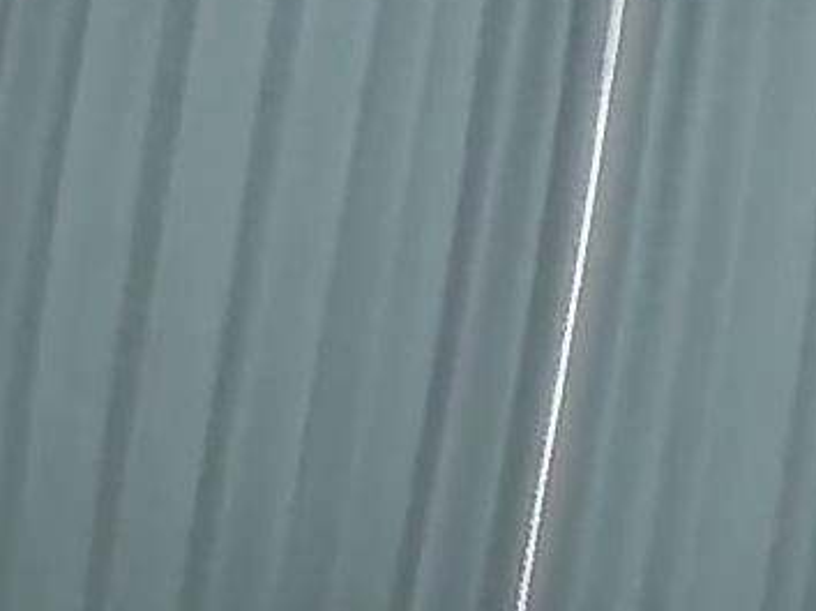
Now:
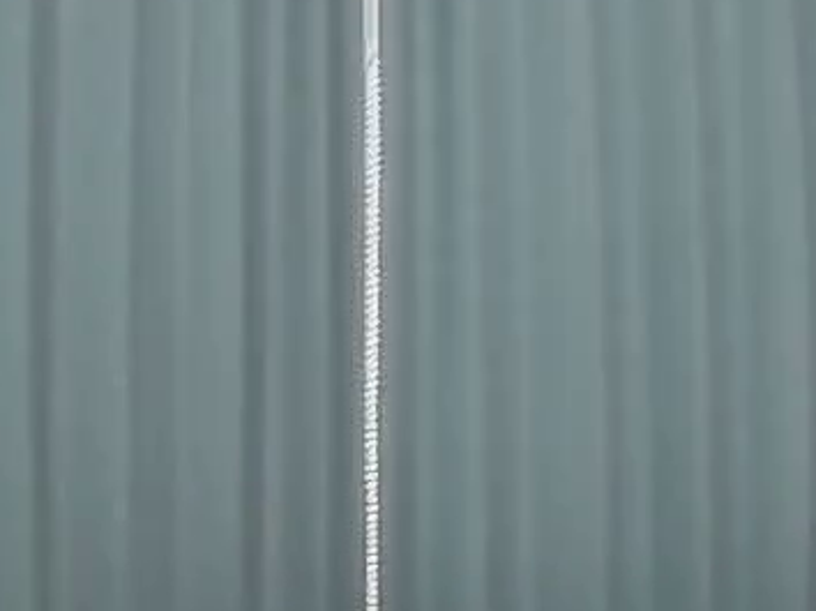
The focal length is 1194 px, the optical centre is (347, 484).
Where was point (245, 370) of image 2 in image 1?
[426, 408]
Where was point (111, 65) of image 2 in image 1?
[341, 85]
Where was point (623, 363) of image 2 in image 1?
[804, 463]
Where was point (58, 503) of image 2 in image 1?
[221, 507]
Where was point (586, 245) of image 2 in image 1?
[786, 339]
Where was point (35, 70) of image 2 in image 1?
[266, 78]
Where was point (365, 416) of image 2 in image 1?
[537, 473]
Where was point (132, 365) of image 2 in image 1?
[316, 385]
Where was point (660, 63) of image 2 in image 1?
out of view
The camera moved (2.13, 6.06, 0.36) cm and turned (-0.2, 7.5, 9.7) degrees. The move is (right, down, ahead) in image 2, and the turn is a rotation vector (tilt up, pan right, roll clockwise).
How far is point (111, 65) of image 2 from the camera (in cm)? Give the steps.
In image 1: (341, 85)
Lens distortion: too large to triangulate
Estimated depth: about 200.7 cm
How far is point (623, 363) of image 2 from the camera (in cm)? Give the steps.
In image 1: (804, 463)
Lens distortion: too large to triangulate
Estimated depth: about 202.8 cm
